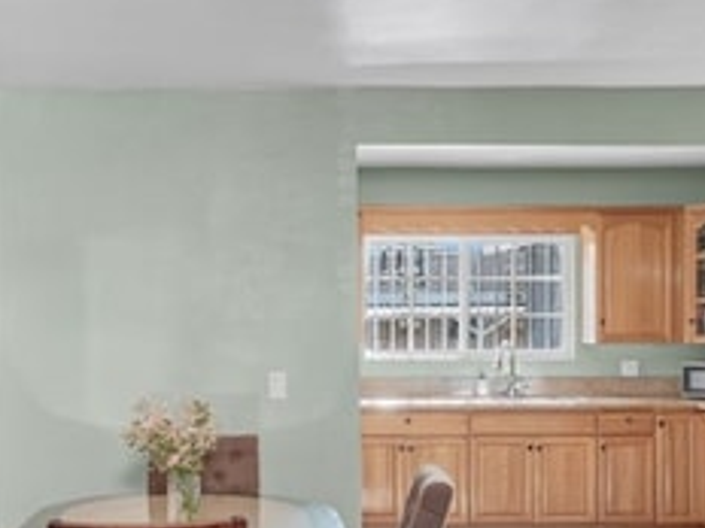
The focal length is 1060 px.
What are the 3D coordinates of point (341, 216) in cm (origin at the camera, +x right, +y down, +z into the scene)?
(-6, -20, 461)

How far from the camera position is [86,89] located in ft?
14.8

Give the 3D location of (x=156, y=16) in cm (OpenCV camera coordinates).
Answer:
(-65, -80, 348)

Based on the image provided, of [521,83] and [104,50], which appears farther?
[521,83]

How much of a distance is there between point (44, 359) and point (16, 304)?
0.26 meters

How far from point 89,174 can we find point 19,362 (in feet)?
2.84

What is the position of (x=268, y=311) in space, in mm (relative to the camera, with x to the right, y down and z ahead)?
(-371, 207, 4569)

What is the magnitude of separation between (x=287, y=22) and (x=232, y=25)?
186mm

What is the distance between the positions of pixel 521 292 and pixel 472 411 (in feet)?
3.97

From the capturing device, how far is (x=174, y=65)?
4.14m

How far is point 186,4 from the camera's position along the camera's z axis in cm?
336

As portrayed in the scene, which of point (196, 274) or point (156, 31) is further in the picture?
point (196, 274)

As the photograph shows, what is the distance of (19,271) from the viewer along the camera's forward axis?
4465 mm

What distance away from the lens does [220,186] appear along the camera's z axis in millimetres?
4570

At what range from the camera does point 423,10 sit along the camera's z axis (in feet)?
11.5

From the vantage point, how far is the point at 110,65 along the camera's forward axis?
4115 millimetres

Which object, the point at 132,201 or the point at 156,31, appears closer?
the point at 156,31

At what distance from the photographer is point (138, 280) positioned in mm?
4517

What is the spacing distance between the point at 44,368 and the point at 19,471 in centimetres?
46

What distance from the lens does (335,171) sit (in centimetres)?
462

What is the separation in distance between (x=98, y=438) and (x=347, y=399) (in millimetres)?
1089
